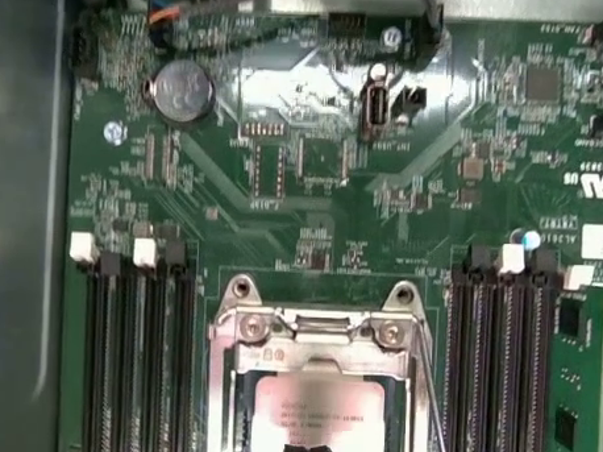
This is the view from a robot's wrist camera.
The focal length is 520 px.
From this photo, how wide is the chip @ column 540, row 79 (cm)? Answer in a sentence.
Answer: The breadth of the chip @ column 540, row 79 is about 1.2 centimetres.
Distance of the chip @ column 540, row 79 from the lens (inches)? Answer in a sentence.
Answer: From the lens, the chip @ column 540, row 79 is about 7.0 inches away.
